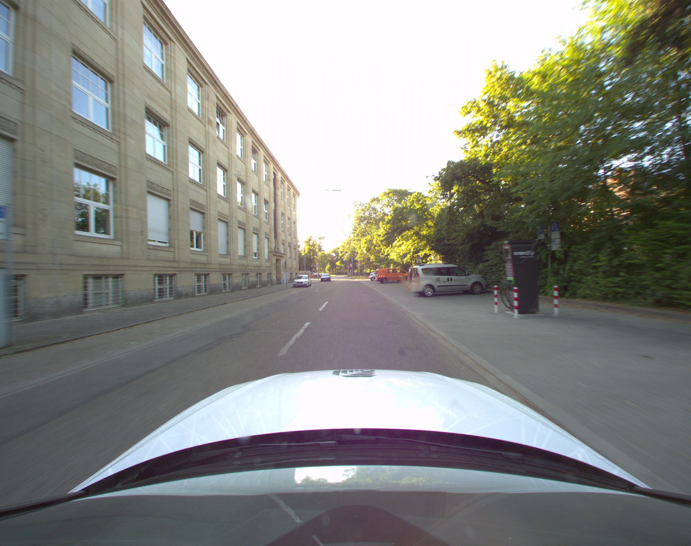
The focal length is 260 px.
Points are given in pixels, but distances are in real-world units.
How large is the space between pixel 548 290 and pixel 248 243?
2311cm

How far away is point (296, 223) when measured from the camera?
44709mm

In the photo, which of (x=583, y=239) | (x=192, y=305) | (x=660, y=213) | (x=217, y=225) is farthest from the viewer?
(x=217, y=225)

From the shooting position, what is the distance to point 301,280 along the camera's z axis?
30.2 metres

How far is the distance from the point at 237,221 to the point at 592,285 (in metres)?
23.6

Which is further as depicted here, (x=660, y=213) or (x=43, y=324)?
(x=43, y=324)

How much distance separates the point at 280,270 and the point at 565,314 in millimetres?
31211

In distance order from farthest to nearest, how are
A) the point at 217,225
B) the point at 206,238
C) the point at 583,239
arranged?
the point at 217,225
the point at 206,238
the point at 583,239

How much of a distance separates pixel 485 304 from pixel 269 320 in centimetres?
835

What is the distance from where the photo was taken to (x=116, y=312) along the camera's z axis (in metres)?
10.4

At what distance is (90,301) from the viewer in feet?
34.9

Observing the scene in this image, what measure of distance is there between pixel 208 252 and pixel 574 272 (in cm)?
2059

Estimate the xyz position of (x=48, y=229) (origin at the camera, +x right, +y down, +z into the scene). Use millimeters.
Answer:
(-10166, -1393, 8714)

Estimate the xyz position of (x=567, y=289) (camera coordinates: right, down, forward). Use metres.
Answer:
(9.40, 0.78, 11.18)

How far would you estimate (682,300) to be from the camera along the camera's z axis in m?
6.88

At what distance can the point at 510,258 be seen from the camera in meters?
8.30

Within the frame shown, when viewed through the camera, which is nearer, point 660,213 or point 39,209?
point 660,213

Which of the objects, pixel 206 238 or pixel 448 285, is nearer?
pixel 448 285

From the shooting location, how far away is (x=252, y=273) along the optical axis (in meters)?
25.2

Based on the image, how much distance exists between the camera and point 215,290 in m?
18.5

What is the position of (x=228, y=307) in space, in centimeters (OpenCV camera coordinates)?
(-589, 170, 1249)

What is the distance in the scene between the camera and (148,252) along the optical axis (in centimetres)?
1298

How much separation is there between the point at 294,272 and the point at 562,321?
38128mm
